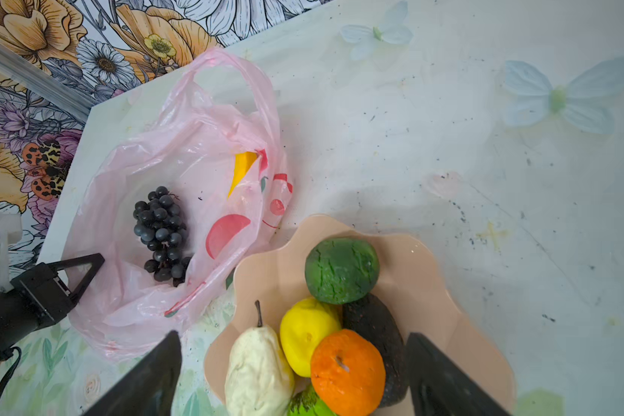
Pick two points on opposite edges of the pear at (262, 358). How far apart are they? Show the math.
Real size ≈ 5.0 cm
Opposite edges: (229, 358), (286, 358)
Size in pixels = 286 - 229 = 57 px
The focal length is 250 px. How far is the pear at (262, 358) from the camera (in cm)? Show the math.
Distance = focal length × real size / size in pixels = 250 × 5.0 / 57 = 21.9 cm
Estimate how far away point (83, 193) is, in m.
0.593
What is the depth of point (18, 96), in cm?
63.5
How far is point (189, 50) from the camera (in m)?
0.590
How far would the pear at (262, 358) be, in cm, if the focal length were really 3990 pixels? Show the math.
Distance = focal length × real size / size in pixels = 3990 × 5.0 / 57 = 350.0 cm
